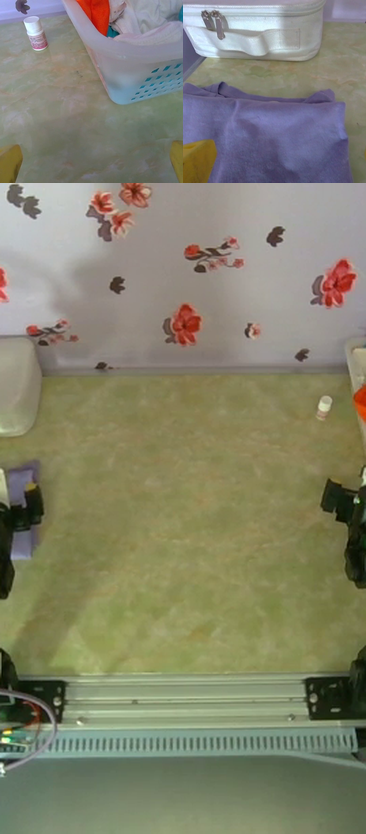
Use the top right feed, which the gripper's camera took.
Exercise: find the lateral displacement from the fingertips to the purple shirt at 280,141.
Left 0.8 centimetres
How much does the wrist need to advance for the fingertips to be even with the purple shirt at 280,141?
About 2.5 centimetres
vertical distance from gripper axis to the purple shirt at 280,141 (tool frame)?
Down 3.0 centimetres
